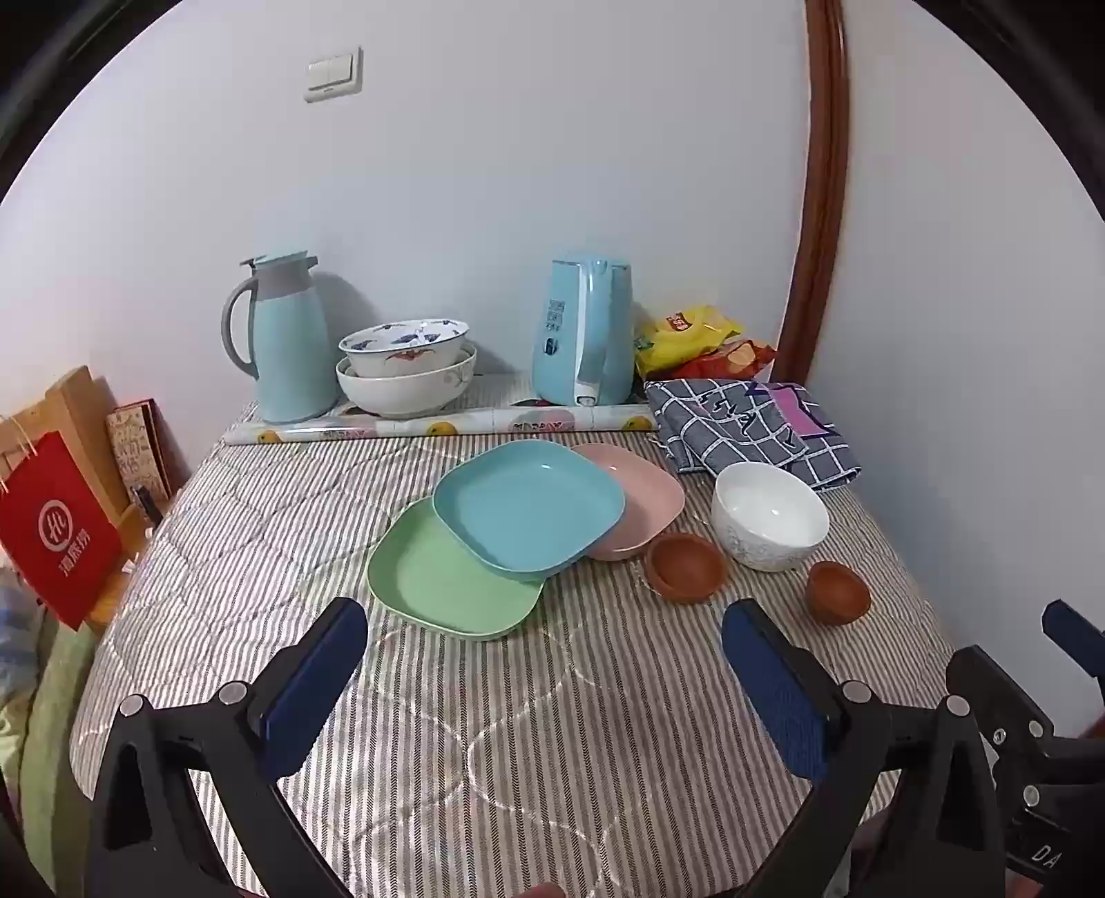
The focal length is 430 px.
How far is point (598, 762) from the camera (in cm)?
23.1
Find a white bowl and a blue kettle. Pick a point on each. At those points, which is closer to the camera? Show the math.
White bowl: pixel (769, 519), depth ≈ 39.2 cm
Blue kettle: pixel (585, 338), depth ≈ 46.0 cm
Comparison: 39.2 < 46.0
Answer: white bowl
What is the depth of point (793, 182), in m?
0.52
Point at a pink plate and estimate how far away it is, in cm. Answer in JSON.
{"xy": [654, 494], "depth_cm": 42.9}
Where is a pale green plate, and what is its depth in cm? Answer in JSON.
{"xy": [423, 575], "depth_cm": 34.5}
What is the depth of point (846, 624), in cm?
31.0
